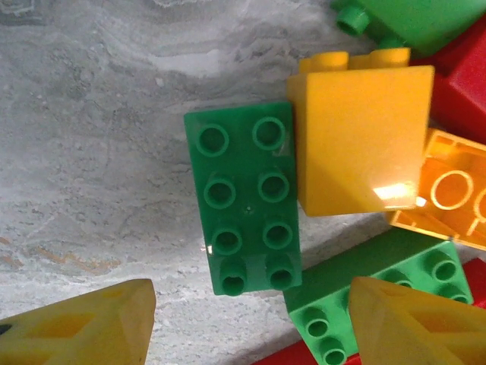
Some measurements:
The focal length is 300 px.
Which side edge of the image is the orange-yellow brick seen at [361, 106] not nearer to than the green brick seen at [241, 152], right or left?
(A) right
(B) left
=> B
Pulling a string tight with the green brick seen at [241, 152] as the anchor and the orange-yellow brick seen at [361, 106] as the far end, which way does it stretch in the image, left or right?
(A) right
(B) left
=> A
